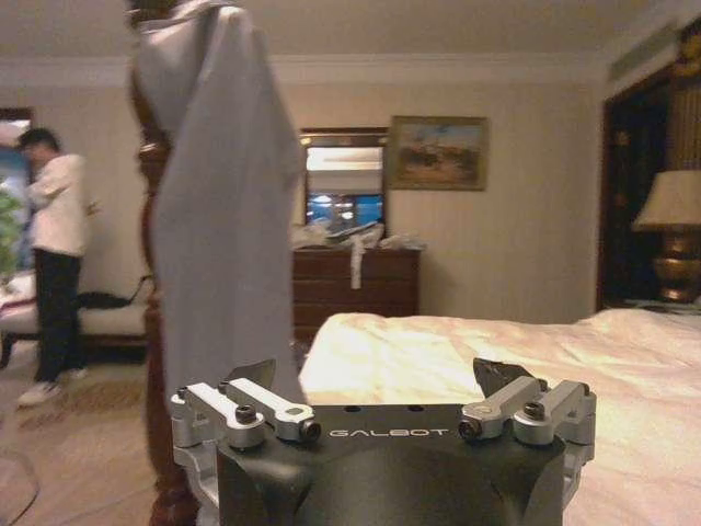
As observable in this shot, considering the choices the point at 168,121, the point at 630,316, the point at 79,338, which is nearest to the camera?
the point at 168,121

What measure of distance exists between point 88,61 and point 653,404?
462.0 cm

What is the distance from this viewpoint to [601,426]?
2.513ft

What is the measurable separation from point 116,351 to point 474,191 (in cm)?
337.1

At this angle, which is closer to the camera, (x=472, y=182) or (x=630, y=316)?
(x=630, y=316)

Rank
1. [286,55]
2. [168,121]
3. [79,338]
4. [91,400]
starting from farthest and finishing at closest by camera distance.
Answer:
[286,55] → [79,338] → [91,400] → [168,121]

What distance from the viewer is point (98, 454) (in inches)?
75.96

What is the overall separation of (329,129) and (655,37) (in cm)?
245.0

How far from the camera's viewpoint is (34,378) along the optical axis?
2712 mm

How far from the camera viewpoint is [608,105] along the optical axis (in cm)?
352.0

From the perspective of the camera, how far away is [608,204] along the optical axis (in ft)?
11.688

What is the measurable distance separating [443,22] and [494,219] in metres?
1.619

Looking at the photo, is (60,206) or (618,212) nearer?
(60,206)

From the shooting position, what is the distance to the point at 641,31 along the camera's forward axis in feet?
10.200

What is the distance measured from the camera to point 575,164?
3722mm

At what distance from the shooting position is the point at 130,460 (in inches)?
73.97

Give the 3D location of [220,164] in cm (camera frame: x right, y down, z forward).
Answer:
(-13.8, -10.9, 45.2)

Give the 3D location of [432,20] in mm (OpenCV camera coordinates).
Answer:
(578, -1808, 3115)

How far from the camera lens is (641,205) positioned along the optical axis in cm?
345.9

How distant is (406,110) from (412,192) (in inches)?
27.89

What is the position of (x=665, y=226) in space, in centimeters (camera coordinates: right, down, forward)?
(171.3, -23.3, 234.2)

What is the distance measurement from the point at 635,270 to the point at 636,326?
89.90 inches

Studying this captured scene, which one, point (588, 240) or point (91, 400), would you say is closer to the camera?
point (91, 400)
